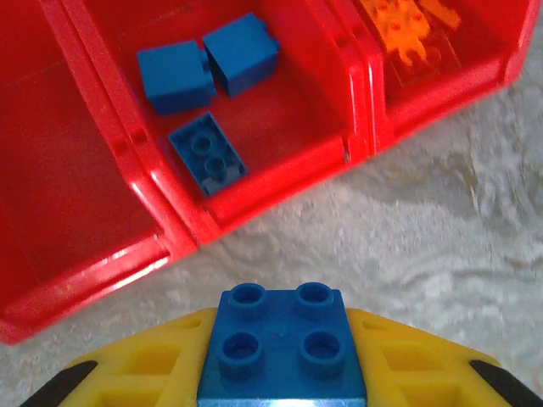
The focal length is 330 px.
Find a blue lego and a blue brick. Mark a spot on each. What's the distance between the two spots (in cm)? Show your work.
Blue lego: pixel (282, 349), depth ≈ 7.2 cm
Blue brick: pixel (200, 143), depth ≈ 21.6 cm
Offset across the image ≈ 8.7 cm
Depth offset = 21.6 - 7.2 = 14.4 cm
Total distance = √(offset across the image² + depth offset²) = √(8.7² + 14.4²) = 16.8 cm
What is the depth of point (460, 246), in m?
0.24
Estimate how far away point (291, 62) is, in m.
0.23
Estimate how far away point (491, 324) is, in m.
0.23
